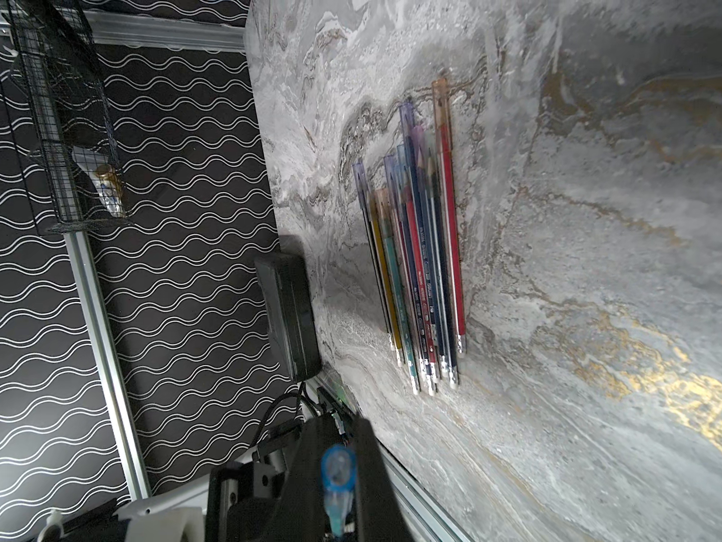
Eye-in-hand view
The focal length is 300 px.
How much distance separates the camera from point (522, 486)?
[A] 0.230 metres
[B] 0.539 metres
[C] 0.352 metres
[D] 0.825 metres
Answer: A
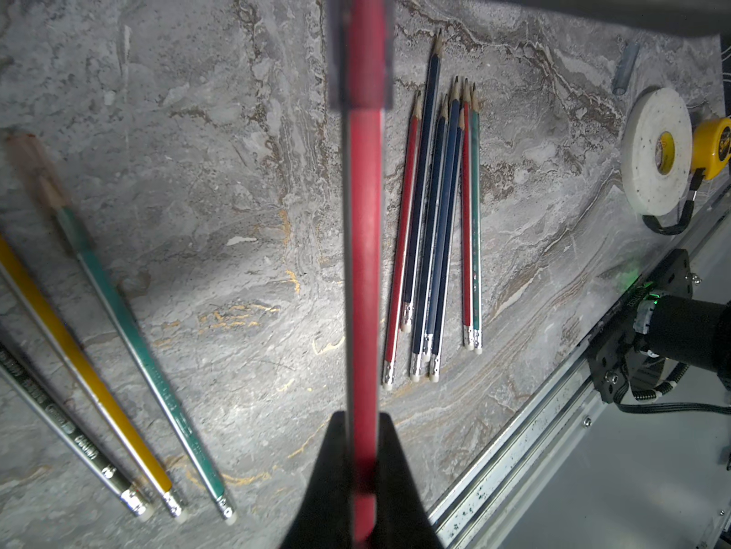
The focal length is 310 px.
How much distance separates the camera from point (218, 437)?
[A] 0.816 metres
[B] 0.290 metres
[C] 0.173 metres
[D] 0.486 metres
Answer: C
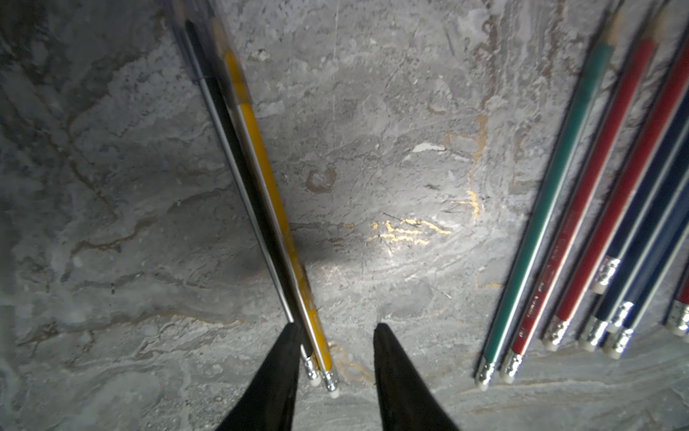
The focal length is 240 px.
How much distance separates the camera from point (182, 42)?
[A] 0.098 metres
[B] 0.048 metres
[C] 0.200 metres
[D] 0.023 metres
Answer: A
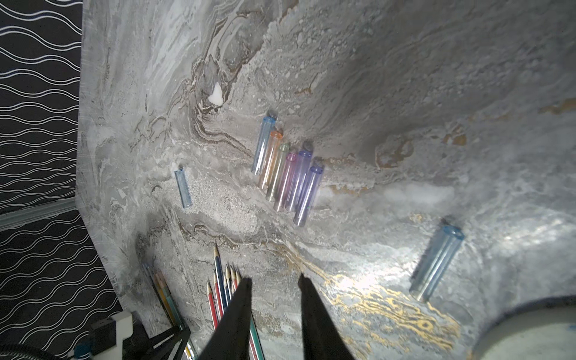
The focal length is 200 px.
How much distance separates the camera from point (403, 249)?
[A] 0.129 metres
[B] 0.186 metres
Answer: A
